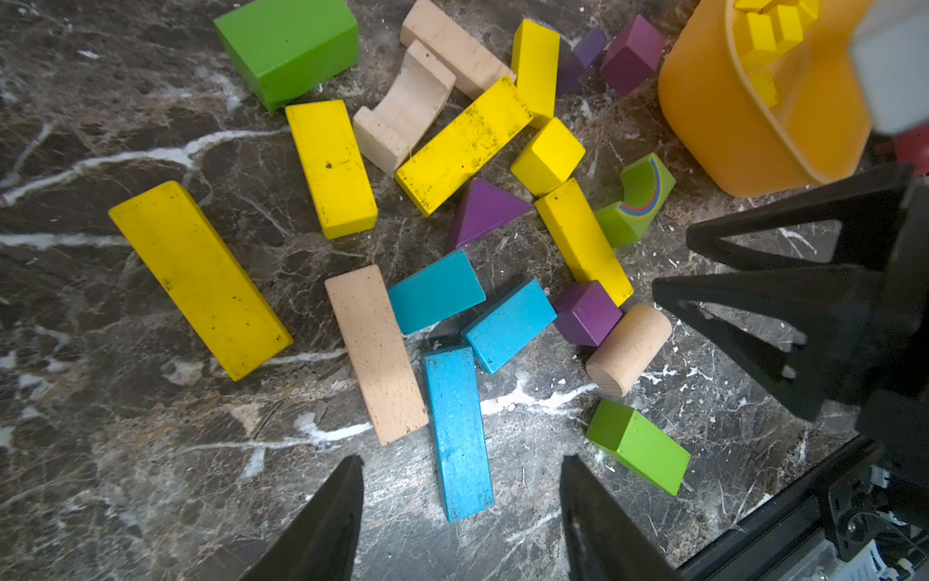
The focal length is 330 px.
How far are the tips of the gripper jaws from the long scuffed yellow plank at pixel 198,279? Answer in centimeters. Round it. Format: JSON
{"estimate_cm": 15}

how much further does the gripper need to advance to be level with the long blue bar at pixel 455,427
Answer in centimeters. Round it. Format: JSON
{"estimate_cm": 7}

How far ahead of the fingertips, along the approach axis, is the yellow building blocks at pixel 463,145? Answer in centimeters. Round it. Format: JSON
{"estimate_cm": 15}

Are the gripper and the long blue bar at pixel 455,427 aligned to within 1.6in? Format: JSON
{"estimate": false}

